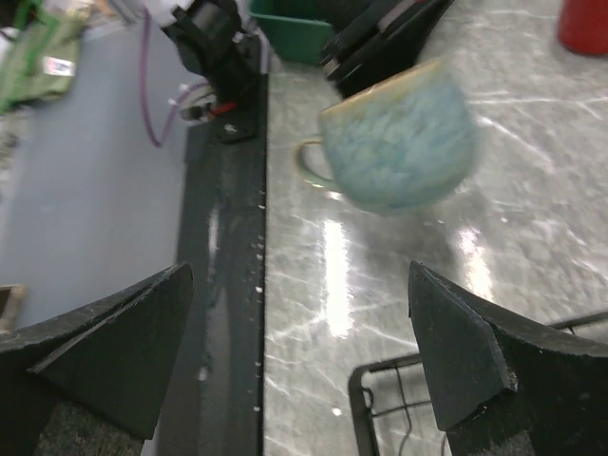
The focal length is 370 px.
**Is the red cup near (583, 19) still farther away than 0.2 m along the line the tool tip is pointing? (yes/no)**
yes

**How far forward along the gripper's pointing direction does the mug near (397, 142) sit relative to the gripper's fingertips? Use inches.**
roughly 3.9 in

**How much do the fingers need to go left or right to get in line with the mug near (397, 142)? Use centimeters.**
right: 5.5 cm

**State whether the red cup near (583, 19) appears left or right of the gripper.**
right

